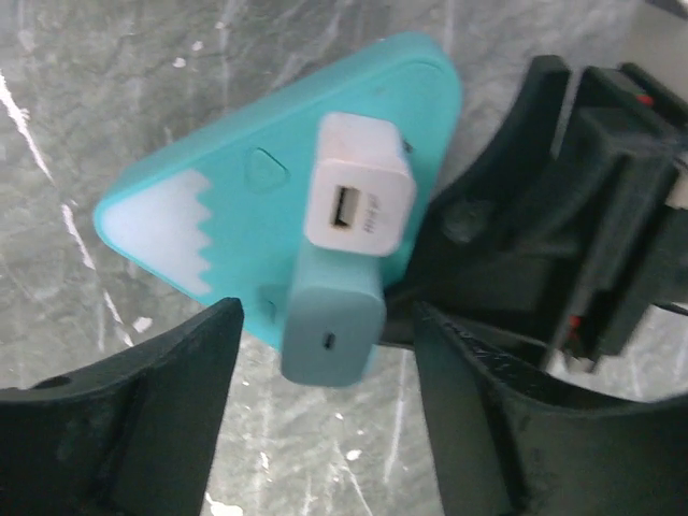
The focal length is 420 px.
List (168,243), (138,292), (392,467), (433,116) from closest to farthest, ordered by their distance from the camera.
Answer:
(433,116) < (168,243) < (138,292) < (392,467)

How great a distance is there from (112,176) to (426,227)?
0.457ft

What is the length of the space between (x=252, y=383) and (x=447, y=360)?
0.148 meters

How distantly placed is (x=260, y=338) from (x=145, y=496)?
0.106 metres

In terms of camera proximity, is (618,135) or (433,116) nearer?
(618,135)

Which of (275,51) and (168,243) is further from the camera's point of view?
(275,51)

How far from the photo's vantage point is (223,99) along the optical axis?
189mm

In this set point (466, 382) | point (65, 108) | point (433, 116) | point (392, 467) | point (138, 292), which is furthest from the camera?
point (392, 467)

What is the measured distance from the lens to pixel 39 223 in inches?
7.18

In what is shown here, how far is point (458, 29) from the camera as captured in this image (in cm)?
20.7

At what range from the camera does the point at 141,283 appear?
0.651ft

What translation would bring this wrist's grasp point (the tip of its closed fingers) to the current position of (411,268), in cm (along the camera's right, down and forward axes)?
(2.5, -1.6, 1.3)

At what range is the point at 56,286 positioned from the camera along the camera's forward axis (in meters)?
0.190

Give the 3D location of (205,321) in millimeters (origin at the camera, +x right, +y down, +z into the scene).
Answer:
(-38, 17, 116)

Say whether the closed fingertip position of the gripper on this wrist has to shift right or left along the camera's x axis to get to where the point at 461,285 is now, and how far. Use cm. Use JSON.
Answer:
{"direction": "right", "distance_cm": 4.0}

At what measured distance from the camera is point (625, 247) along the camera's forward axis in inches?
4.49

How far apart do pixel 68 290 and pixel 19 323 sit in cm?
2.6

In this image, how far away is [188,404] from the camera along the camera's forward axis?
10.1cm

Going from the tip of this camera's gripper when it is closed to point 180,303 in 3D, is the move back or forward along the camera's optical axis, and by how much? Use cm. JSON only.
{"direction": "forward", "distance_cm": 5.6}

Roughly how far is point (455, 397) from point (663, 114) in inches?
3.81

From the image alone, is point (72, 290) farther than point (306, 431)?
No

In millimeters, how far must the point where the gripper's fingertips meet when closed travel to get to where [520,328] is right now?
63

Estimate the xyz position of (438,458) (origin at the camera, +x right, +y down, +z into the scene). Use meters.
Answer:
(0.025, 0.053, 0.111)

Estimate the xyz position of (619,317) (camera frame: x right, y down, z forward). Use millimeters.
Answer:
(89, 18, 134)

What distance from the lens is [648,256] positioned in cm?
11.7

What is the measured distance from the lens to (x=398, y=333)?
170mm

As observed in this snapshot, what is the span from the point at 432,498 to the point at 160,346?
243mm
